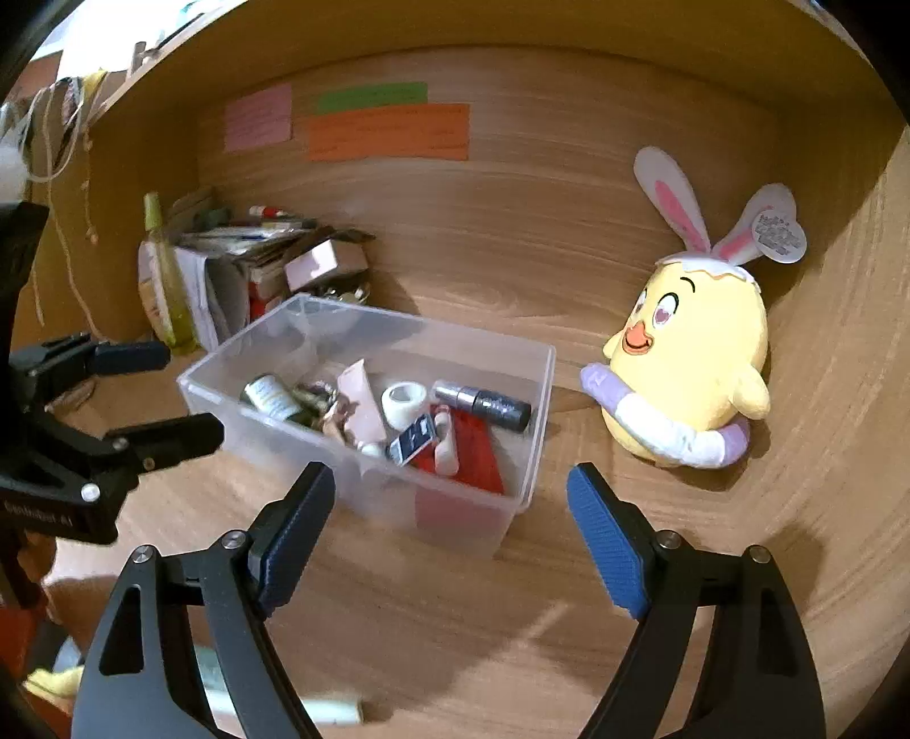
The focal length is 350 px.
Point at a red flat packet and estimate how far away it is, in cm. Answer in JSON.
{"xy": [478, 455], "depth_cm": 25.1}
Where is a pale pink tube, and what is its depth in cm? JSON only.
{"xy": [362, 404], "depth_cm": 29.7}
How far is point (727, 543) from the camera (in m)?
0.196
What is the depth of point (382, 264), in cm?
41.1
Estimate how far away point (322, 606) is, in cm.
16.8
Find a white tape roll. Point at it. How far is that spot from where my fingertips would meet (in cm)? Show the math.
Where the fingertips would meet: at (451, 474), depth ≈ 12.9 cm
White tape roll: at (402, 401), depth ≈ 29.8 cm
Forward = object depth − fingertip depth = 29.8 − 12.9 = 16.9 cm
Right of the fingertips ≈ -4.0 cm
Down from the fingertips ≈ -1.6 cm
Distance = √(forward² + right² + down²) = √(16.9² + (-4.0)² + (-1.6)²) = 17.4 cm
